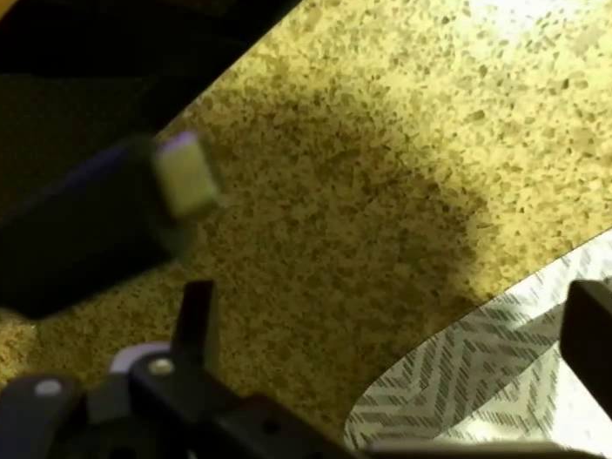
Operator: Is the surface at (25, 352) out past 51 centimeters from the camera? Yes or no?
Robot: no
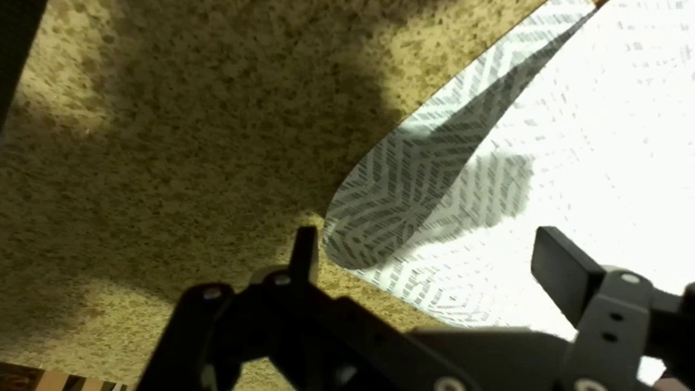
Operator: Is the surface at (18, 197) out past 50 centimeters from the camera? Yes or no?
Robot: no
